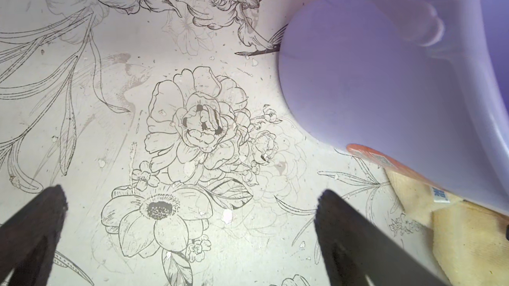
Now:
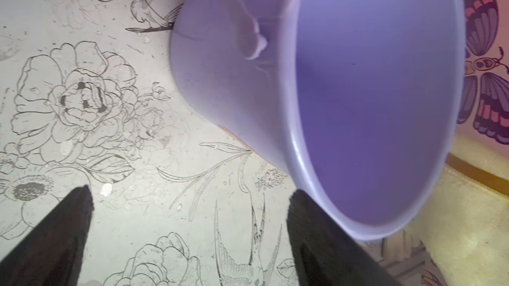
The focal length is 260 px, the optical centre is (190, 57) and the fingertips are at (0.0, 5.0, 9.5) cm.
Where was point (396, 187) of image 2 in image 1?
out of view
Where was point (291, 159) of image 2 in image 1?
[496, 161]
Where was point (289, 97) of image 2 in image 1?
[486, 80]
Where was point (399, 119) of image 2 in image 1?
out of view
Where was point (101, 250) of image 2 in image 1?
[226, 284]
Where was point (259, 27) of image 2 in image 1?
[436, 11]
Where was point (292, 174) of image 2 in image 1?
[500, 181]
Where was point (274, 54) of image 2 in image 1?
[457, 38]
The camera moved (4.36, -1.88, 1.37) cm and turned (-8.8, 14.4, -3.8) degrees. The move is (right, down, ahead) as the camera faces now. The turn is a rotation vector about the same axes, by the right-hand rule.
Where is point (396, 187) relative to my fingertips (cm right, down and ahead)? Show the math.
In image 1: out of view, so can't triangulate
Depth ≈ 18.3 cm
Right of the camera ≈ 14.6 cm
Down from the camera ≈ 8.7 cm
Offset = (right, down, depth) − fingertips = (14.6, 8.7, 18.3) − (0.0, 5.0, 9.5) = (14.6, 3.7, 8.8) cm
Would closing now pinch that exact spot? no
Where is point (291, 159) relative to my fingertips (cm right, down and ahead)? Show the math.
In image 1: (496, 161)
Lens distortion: small
With the camera's turn undone = (496, 161) rotated by (8.8, -14.4, 3.8) degrees = (361, 114)
Parallax in x = 361 − 291 = 70 px
Pixels from centre = 361 − 190 = 171 px
Depth = (focal length × move right − pixels from centre × move ahead) / parallax = (260 × 4.36 − 171 × 1.37) / 70 = (1133.6 − 234.27) / 70 = 899.33 / 70 = 12.8 cm
Right of the camera ≈ 5.0 cm
Down from the camera ≈ 4.7 cm
Offset = (right, down, depth) − fingertips = (5.0, 4.7, 12.8) − (0.0, 5.0, 9.5) = (5.0, -0.3, 3.3) cm
Would closing now pinch that exact spot? no
